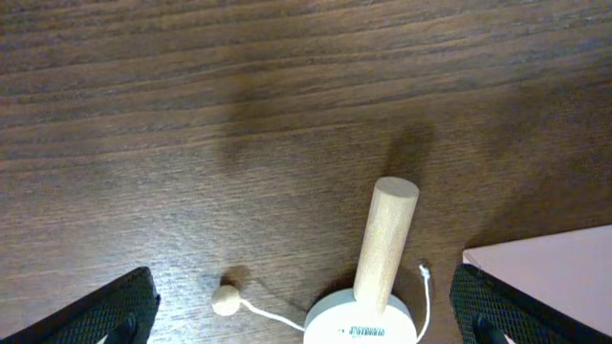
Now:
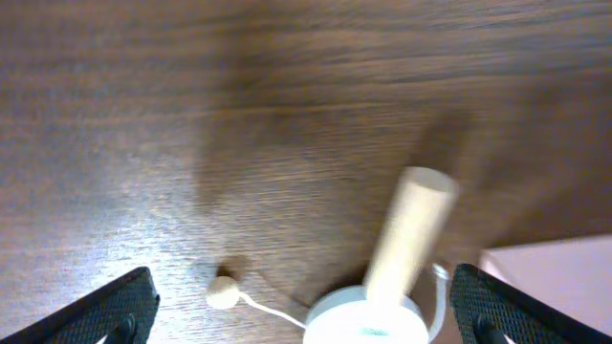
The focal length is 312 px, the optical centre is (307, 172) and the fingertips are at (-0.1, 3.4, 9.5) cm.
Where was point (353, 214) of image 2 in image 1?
[336, 223]
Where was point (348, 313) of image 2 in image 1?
[341, 315]
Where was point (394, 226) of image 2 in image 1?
[371, 231]
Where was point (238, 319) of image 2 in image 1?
[243, 325]
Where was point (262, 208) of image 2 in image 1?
[256, 222]
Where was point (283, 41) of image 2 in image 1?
[261, 79]
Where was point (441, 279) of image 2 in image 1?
[425, 279]
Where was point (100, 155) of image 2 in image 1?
[116, 184]
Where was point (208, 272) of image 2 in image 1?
[213, 283]
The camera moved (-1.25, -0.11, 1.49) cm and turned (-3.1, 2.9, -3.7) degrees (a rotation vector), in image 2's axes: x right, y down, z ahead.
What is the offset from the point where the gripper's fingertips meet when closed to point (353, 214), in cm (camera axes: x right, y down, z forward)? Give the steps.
In image 1: (336, 223)
Lens distortion: small
With the camera's turn undone = (336, 223) rotated by (3.1, -2.9, 3.7) degrees = (317, 207)
Parallax in x = 317 - 353 = -36 px
Pixels from centre = 317 - 307 = 10 px
Depth = (focal length * move right - pixels from centre * move ahead) / parallax = (312 * (-1.25) - 10 * 1.49) / (-36) = (-390 - 14.9) / (-36) = -404.9 / (-36) = 11.2 cm
Right of the camera = (x - centre x) * depth / focal length = (353 - 307) * 11.2 / 312 = 1.7 cm
Down from the camera = (y - centre y) * depth / focal length = (214 - 172) * 11.2 / 312 = 1.5 cm
Offset = (right, down, depth) - fingertips = (1.7, 1.5, 11.2) - (-0.1, 3.4, 9.5) = (1.8, -1.9, 1.7) cm
Between the fingers? no
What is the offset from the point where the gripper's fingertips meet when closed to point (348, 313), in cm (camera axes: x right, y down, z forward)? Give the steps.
In image 1: (341, 315)
Lens distortion: small
With the camera's turn undone = (341, 315) rotated by (3.1, -2.9, 3.7) degrees = (316, 296)
Parallax in x = 316 - 348 = -32 px
Pixels from centre = 316 - 307 = 9 px
Depth = (focal length * move right - pixels from centre * move ahead) / parallax = (312 * (-1.25) - 9 * 1.49) / (-32) = (-390 - 13.41) / (-32) = -403.41 / (-32) = 12.6 cm
Right of the camera = (x - centre x) * depth / focal length = (348 - 307) * 12.6 / 312 = 1.7 cm
Down from the camera = (y - centre y) * depth / focal length = (313 - 172) * 12.6 / 312 = 5.7 cm
Offset = (right, down, depth) - fingertips = (1.7, 5.7, 12.6) - (-0.1, 3.4, 9.5) = (1.8, 2.3, 3.1) cm
Between the fingers? no
